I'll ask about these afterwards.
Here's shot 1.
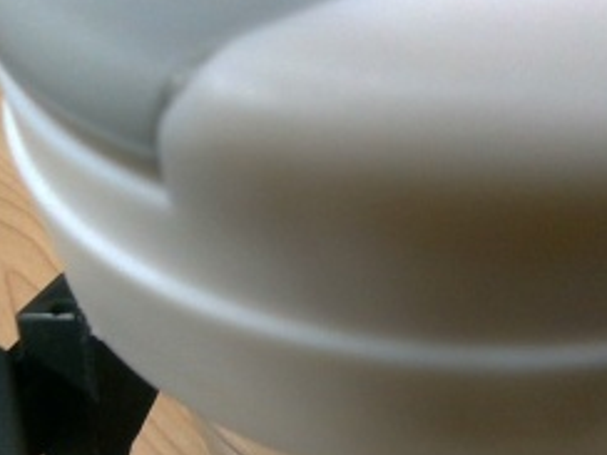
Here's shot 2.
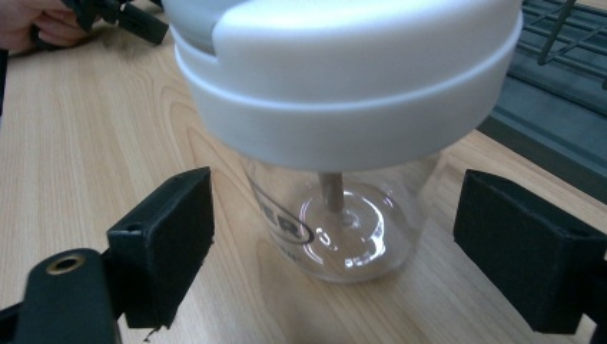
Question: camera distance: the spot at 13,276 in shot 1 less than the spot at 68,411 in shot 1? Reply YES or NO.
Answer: NO

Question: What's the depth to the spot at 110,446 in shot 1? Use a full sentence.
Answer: Looking through the camera, the spot at 110,446 in shot 1 is about 79 mm away.

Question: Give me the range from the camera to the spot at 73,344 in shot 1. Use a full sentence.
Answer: Relative to the camera, the spot at 73,344 in shot 1 sits at a depth of 74 mm.

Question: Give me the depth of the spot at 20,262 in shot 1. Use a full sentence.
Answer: The spot at 20,262 in shot 1 lies at roughly 201 mm from the camera.

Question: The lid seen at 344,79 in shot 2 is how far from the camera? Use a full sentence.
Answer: The camera sees the lid seen at 344,79 in shot 2 at a depth of 53 mm.

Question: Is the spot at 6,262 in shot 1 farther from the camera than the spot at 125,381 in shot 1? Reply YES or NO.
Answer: YES

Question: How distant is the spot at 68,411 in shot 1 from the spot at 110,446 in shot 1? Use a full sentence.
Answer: Going straight from the spot at 110,446 in shot 1 to the spot at 68,411 in shot 1 covers 8 mm.

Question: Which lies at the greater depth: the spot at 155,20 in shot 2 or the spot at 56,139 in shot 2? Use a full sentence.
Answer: Seen from the camera, of the spot at 155,20 in shot 2 and the spot at 56,139 in shot 2 the further one is the spot at 155,20 in shot 2.

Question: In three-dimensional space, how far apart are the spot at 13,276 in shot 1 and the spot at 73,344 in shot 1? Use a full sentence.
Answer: Going straight from the spot at 13,276 in shot 1 to the spot at 73,344 in shot 1 covers 143 mm.

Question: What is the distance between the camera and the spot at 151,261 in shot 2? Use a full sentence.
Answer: In camera coordinates, the spot at 151,261 in shot 2 has a depth of 63 mm.

